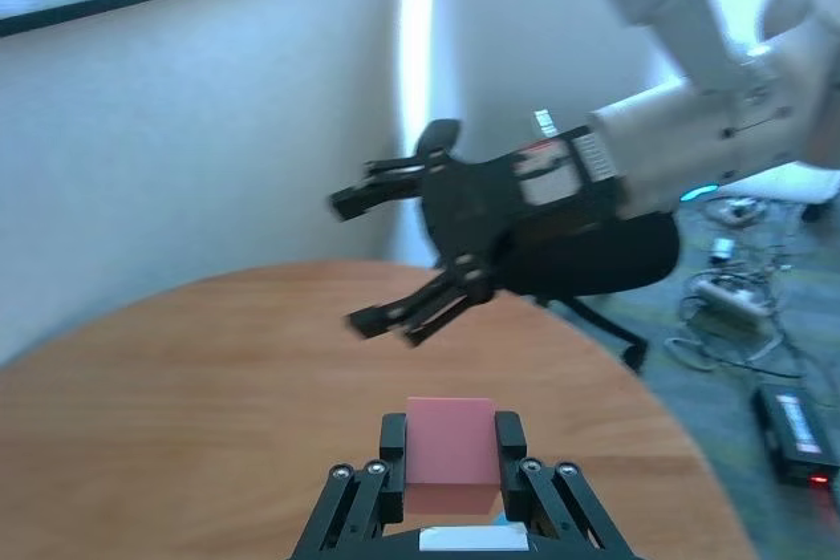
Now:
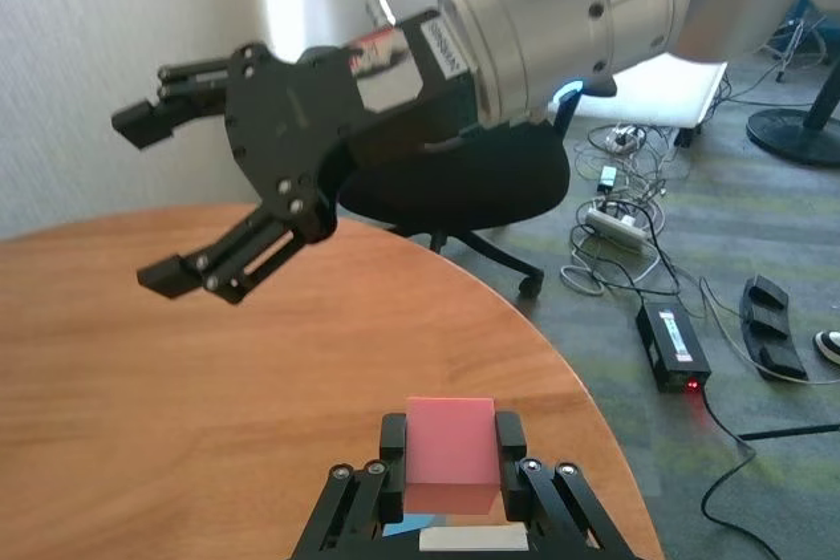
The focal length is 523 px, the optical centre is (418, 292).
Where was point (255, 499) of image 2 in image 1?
hidden
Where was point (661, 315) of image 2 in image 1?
[781, 398]
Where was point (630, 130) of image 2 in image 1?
[749, 203]
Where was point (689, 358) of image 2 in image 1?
[814, 449]
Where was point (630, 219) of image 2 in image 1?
[747, 294]
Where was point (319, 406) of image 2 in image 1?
hidden
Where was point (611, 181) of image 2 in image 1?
[725, 253]
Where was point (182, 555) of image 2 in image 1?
hidden
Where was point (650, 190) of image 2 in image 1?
[771, 265]
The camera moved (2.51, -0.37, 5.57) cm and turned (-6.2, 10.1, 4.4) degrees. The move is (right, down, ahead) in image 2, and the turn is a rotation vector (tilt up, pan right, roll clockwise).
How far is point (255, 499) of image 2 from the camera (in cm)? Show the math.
Same point in image 1: hidden, so can't triangulate
Estimated depth ≈ 27.7 cm
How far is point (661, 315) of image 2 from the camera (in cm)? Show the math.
Same point in image 1: (781, 398)
Lens distortion: small
Without the rotation = (781, 398) rotated by (6.2, -10.1, -4.4) degrees = (659, 311)
Disparity in y = 311 − 315 = -4 px, too small to triangulate
Estimated depth ≈ 130.6 cm
